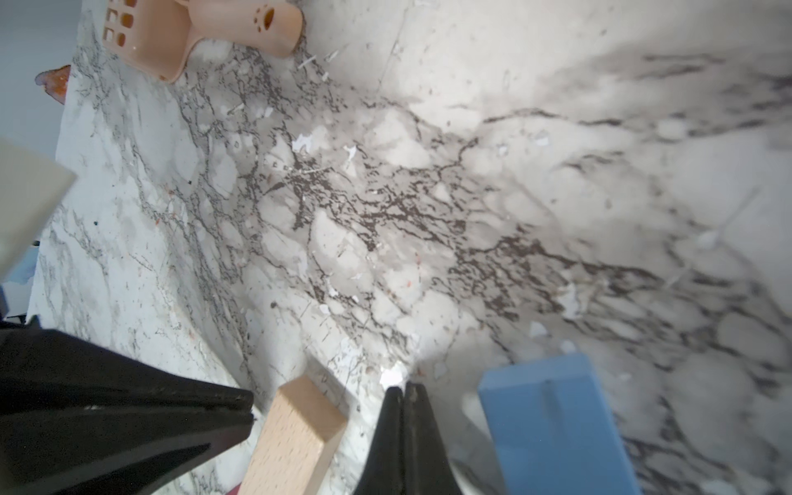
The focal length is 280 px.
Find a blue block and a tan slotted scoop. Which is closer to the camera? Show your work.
Blue block: at (559, 447), depth ≈ 6.7 cm
Tan slotted scoop: at (152, 31), depth ≈ 16.0 cm
Depths: 6.7 < 16.0
Closer: blue block
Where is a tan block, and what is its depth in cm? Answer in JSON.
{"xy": [303, 425], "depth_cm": 10.6}
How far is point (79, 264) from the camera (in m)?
0.260
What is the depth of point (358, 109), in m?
0.114
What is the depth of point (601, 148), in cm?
7.6
